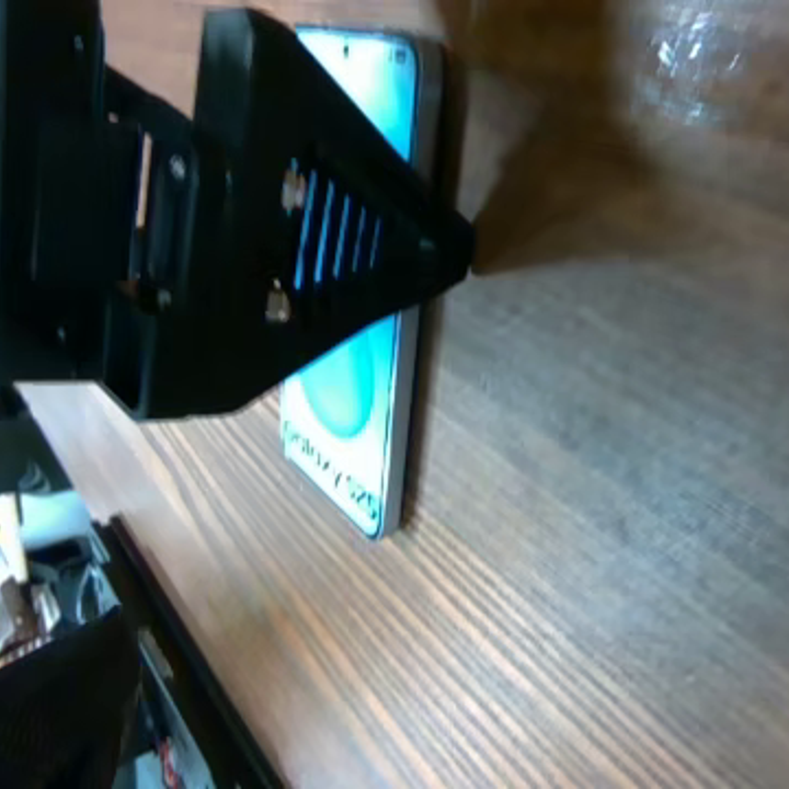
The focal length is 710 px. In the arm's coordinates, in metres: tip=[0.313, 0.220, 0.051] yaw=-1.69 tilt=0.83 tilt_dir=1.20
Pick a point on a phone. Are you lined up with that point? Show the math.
Phone: at (345, 397)
Spot straight below the gripper: (726, 515)
Gap right in the picture ≈ -0.129 m
Gap up in the picture ≈ 0.000 m
Picture right, in the arm's axes = (cos(yaw), sin(yaw)) = (cos(-1.69), sin(-1.69)) = (-0.119, -0.993)
Picture up, in the arm's axes = (-sin(yaw), cos(yaw)) = (0.993, -0.119)
Move = gap right · picture right + gap up · picture up = -0.129 · (-0.119, -0.993) + 0.000 · (0.993, -0.119) = (0.015, 0.128) m
Goal = tip + move = (0.313, 0.220) + (0.015, 0.128) = (0.328, 0.348) m
Length of the move = √(0.015² + 0.128²) = 0.129 m
Lined up (within 0.02 m)? 0.129 ≥ 0.02, so no
